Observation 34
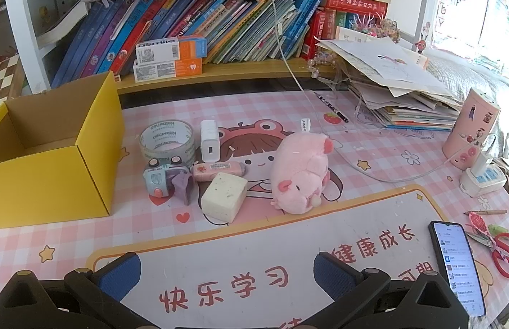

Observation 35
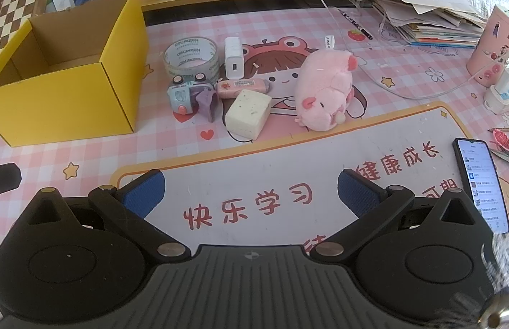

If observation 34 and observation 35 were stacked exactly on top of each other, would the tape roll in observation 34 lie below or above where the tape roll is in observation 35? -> below
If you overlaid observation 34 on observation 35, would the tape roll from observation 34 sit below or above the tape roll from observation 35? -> below
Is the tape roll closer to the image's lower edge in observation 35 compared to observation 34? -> no
